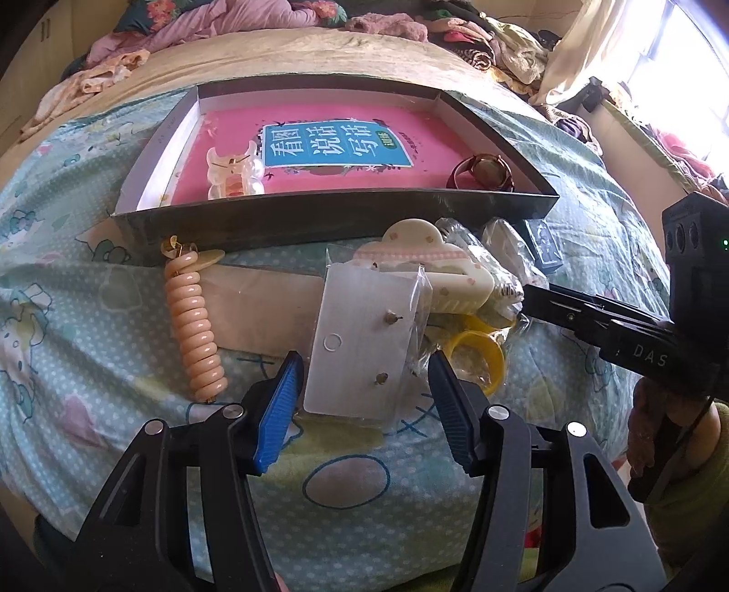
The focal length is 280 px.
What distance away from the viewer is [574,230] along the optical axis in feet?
0.74

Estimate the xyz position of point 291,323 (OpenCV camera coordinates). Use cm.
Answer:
(-3.3, 1.5, 12.4)

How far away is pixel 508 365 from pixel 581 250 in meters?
0.17

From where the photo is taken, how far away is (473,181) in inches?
8.77

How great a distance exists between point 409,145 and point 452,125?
0.347ft

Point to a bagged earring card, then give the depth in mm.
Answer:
(361, 336), 109 mm

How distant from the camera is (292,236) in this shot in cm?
14.6

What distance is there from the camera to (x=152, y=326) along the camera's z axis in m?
0.11

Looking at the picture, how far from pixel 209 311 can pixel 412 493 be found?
12.5 centimetres

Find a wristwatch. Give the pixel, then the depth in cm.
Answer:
[484, 170], 21.1 cm

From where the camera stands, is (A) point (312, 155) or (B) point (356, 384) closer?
(B) point (356, 384)

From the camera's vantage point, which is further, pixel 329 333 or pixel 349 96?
pixel 349 96

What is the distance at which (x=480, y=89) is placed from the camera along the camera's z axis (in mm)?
538

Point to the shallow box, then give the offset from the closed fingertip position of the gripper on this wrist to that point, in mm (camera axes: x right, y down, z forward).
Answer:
(318, 215), offset (-23, -73, 5)

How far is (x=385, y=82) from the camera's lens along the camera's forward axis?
26.9 cm

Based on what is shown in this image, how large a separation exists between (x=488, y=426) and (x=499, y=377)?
6.6 centimetres

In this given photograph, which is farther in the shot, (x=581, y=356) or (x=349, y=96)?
(x=349, y=96)

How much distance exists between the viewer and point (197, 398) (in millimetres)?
99

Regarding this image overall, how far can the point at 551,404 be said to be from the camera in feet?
0.43

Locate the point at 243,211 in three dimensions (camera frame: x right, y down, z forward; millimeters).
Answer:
(-56, -37, 118)
